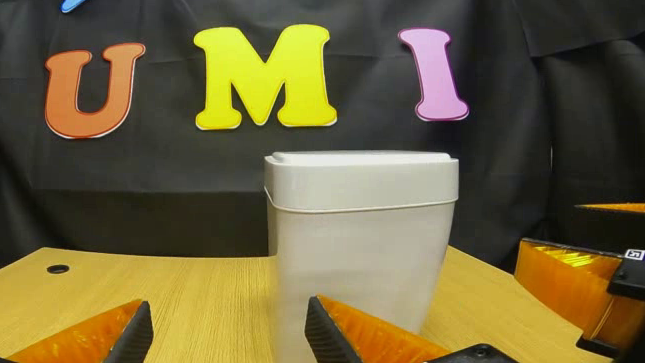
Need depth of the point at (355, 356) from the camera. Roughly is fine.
10 cm
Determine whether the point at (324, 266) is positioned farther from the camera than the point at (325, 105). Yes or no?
no
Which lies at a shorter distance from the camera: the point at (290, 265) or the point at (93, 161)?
the point at (290, 265)
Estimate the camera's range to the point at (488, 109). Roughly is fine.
81 cm
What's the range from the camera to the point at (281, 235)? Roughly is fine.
28 cm
